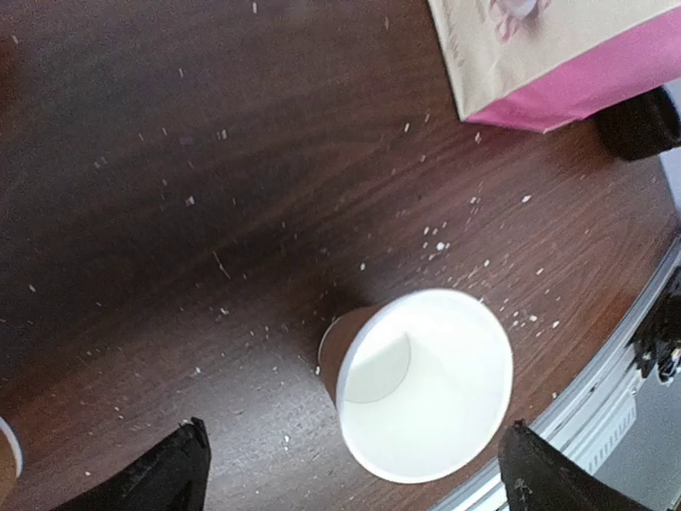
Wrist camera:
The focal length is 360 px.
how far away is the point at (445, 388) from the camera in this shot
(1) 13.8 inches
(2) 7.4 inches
(2) 7.4 inches

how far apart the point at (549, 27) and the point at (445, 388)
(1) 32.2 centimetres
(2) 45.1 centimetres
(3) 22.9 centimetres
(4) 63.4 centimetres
(3) 22.9 centimetres

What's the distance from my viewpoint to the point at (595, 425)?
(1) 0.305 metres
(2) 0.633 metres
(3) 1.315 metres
(1) 0.305 metres

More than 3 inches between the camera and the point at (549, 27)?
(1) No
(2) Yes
(2) Yes

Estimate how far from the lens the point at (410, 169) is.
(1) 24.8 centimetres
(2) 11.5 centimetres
(1) 24.8 centimetres

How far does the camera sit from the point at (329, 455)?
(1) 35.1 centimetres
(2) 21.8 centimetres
(2) 21.8 centimetres

